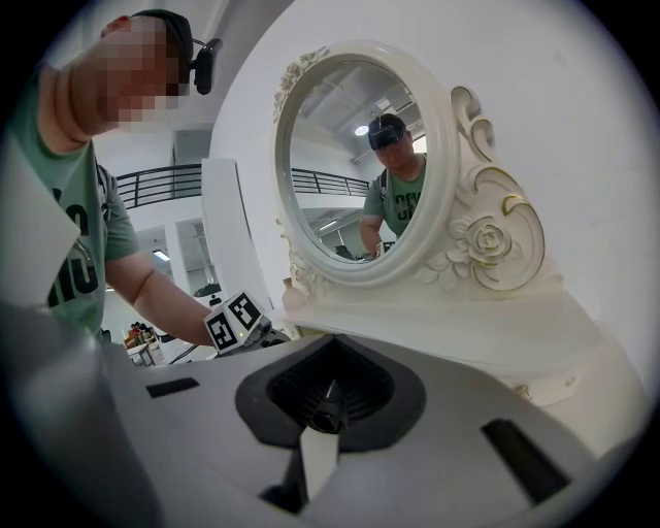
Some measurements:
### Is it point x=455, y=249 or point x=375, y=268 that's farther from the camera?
point x=375, y=268

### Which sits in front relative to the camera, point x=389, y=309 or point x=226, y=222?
point x=389, y=309

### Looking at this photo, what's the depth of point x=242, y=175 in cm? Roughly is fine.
90 cm

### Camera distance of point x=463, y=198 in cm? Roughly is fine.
18 cm

